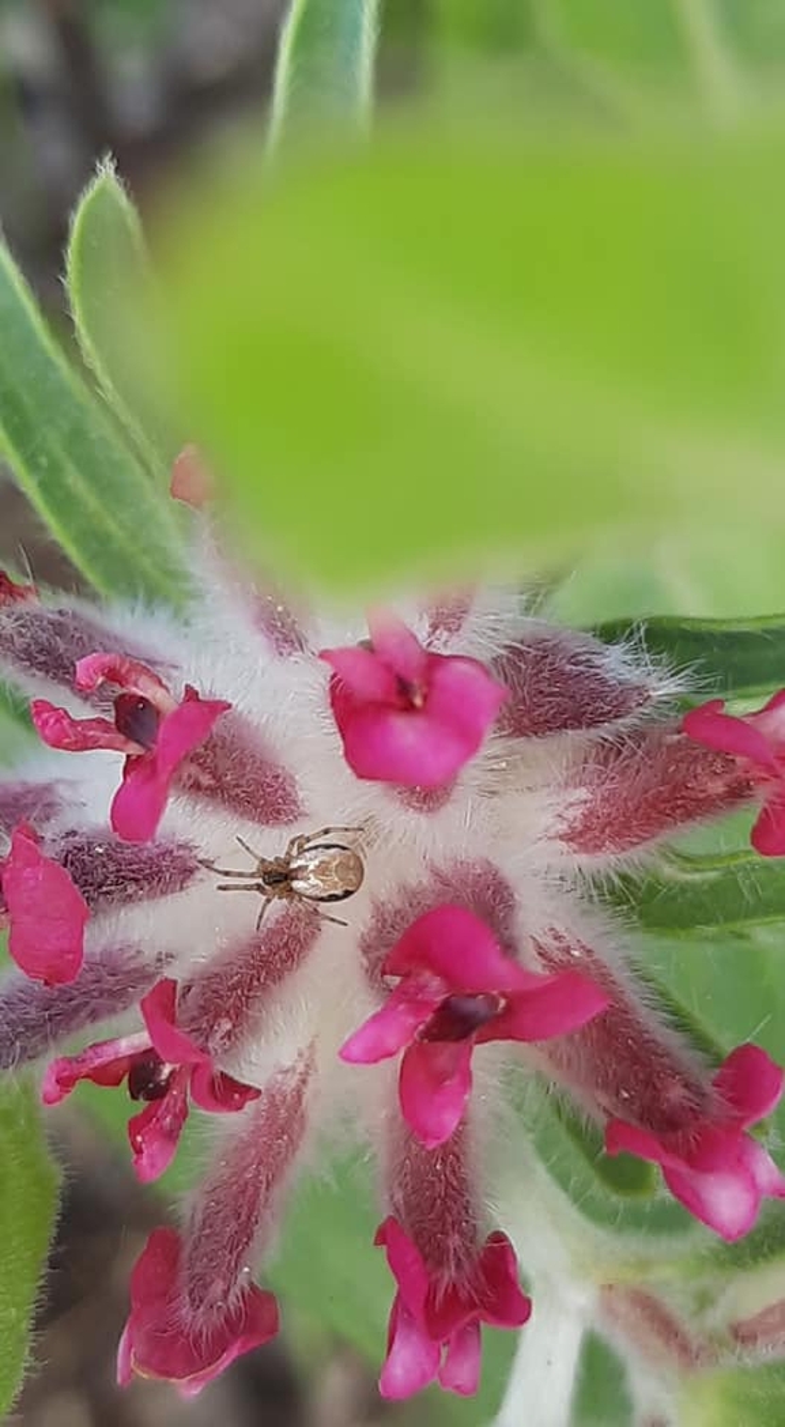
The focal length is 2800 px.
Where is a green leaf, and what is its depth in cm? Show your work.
Location: (104, 306)
Edges: (99, 166), (161, 479)
Apparent span = √((161 − 99)² + (479 − 166)²) = 319 px
Physical span ≈ 1.9 cm
Distance = focal length × physical span ÷ apparent span = 2800 × 1.9 ÷ 319 = 16.7 cm
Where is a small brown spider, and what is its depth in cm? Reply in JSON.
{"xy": [299, 872], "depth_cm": 14.7}
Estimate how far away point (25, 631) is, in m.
0.154
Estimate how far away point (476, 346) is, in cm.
7.5
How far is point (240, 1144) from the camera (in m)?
0.151
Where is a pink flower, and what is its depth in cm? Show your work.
Location: (460, 1012)
Edges: (359, 1064), (577, 971)
Apparent span = √((577 − 359)² + (1064 − 971)²) = 237 px
Physical span ≈ 1.1 cm
Distance = focal length × physical span ÷ apparent span = 2800 × 1.1 ÷ 237 = 13.0 cm
